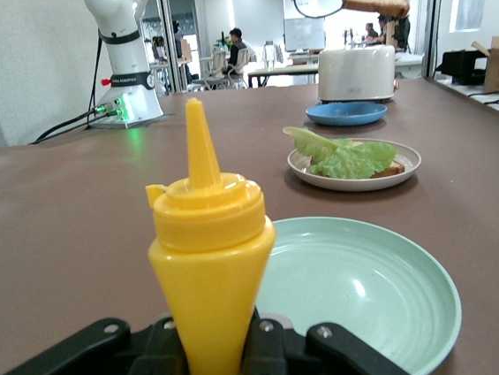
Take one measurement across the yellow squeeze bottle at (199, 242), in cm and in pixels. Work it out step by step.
Physical size ≈ 3.8 cm
Endpoints: (151, 244), (273, 241)
Apparent size = sqrt((273 - 151)^2 + (244 - 241)^2) = 122 px
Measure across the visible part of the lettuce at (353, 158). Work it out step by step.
Physical size ≈ 13.8 cm
Endpoints: (297, 149), (389, 165)
Apparent size = sqrt((389 - 297)^2 + (165 - 149)^2) = 93 px
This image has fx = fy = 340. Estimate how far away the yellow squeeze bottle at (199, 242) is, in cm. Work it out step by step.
Depth = focal length * physical size / apparent size = 340 * 3.8 / 122 = 10.6 cm
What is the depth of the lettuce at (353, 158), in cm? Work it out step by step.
Depth = focal length * physical size / apparent size = 340 * 13.8 / 93 = 50.5 cm
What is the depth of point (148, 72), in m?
1.037
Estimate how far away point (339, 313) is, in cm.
25.6
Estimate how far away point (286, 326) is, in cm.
12.1
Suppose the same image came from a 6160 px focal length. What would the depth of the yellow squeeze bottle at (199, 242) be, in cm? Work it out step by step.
Depth = focal length * physical size / apparent size = 6160 * 3.8 / 122 = 191.9 cm
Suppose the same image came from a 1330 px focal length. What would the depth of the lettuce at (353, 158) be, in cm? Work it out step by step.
Depth = focal length * physical size / apparent size = 1330 * 13.8 / 93 = 197.4 cm
